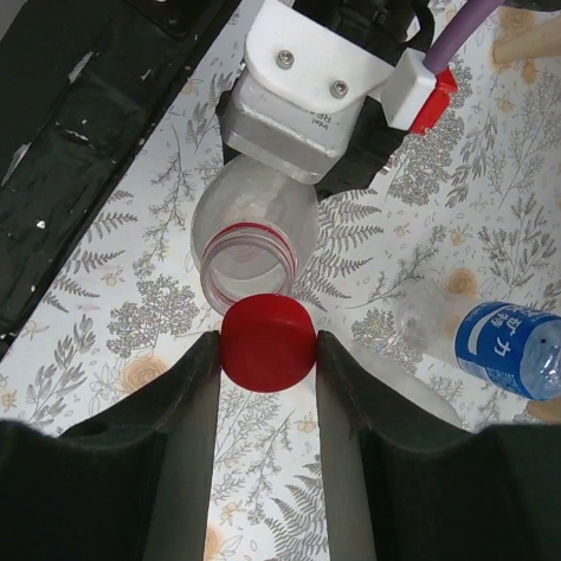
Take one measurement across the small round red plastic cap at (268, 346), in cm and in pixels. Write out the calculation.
True size ~ 3.2 cm
Edges: (268, 294), (268, 392)
Apparent size = 392 - 294 = 98 px
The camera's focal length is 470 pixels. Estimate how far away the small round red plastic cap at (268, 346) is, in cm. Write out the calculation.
Depth = focal length * true size / apparent size = 470 * 3.2 / 98 = 15.3 cm
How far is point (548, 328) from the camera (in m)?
0.311
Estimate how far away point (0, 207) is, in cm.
36.4
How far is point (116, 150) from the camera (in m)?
0.383
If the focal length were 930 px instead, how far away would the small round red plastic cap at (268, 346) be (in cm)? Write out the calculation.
Depth = focal length * true size / apparent size = 930 * 3.2 / 98 = 30.4 cm
